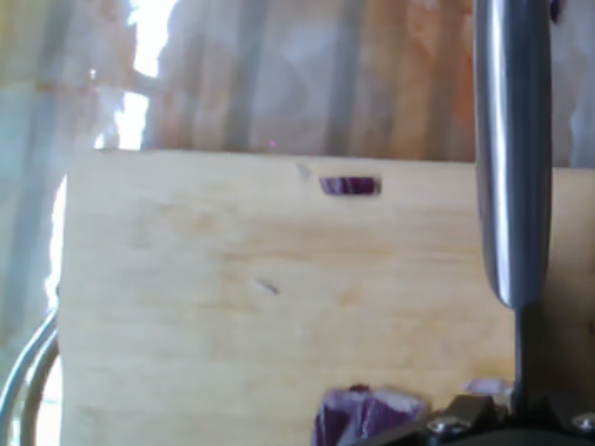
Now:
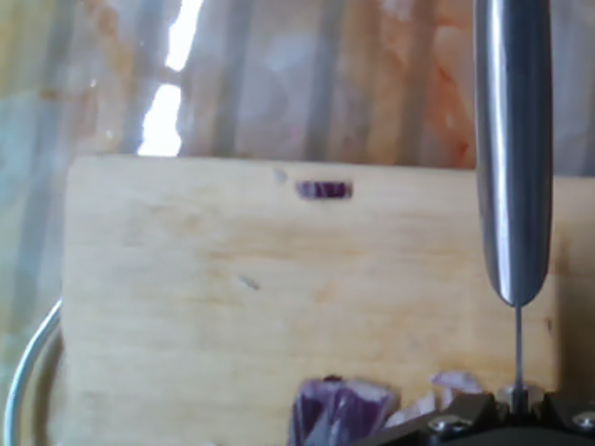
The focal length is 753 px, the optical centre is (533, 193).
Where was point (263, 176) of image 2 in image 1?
[284, 171]
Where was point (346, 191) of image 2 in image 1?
[375, 187]
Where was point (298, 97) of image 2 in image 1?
[316, 89]
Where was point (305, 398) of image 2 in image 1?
[328, 409]
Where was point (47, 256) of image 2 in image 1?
[41, 260]
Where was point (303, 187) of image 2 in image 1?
[327, 184]
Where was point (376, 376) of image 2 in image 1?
[406, 385]
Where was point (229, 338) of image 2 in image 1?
[245, 345]
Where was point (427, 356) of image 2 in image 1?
[460, 362]
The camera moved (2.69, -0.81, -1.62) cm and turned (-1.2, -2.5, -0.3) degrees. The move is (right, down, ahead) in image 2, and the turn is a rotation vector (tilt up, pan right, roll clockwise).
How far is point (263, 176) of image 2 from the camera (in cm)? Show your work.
In image 1: (284, 171)
Lens distortion: small
Corrected for the turn = (284, 171) rotated by (1.2, 2.5, 0.3) degrees = (320, 154)
Parallax in x = 320 - 263 = 57 px
Pixels from centre = 320 - 533 = -213 px
Depth = (focal length * move right - pixels from centre * move ahead) / parallax = (753 * 2.69 - (-213) * (-1.62)) / 57 = (2025.57 - 345.06) / 57 = 1680.51 / 57 = 29.5 cm
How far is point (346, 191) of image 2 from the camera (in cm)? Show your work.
In image 1: (375, 187)
Lens distortion: small
Corrected for the turn = (375, 187) rotated by (1.2, 2.5, 0.3) degrees = (409, 171)
Parallax in x = 409 - 346 = 63 px
Pixels from centre = 409 - 533 = -124 px
Depth = (focal length * move right - pixels from centre * move ahead) / parallax = (753 * 2.69 - (-124) * (-1.62)) / 63 = (2025.57 - 200.88) / 63 = 1824.69 / 63 = 29.0 cm
